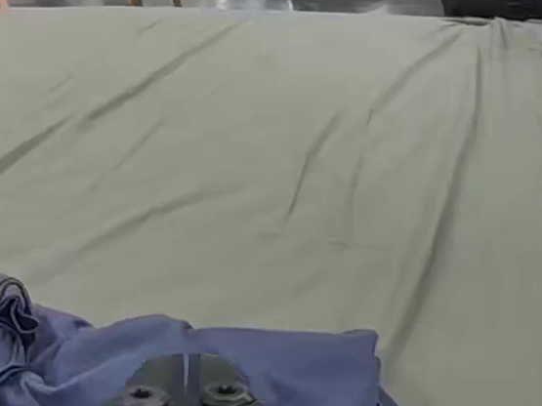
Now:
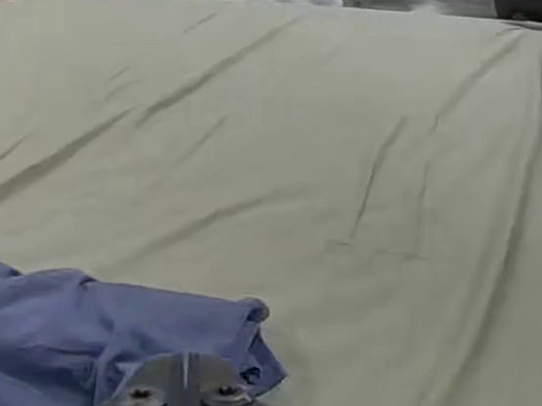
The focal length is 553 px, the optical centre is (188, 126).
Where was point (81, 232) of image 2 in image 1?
[23, 233]
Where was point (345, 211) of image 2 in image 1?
[278, 203]
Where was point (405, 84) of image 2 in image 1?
[342, 81]
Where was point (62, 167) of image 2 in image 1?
[6, 173]
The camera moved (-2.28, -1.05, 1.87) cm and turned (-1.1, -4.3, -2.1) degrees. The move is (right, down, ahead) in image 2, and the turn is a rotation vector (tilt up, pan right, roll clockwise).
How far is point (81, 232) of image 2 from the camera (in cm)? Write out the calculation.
Same point in image 1: (23, 233)
Lens distortion: too large to triangulate
Estimated depth: about 49.2 cm
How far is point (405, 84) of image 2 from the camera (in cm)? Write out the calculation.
Same point in image 1: (342, 81)
Lens distortion: too large to triangulate
Estimated depth: about 74.8 cm
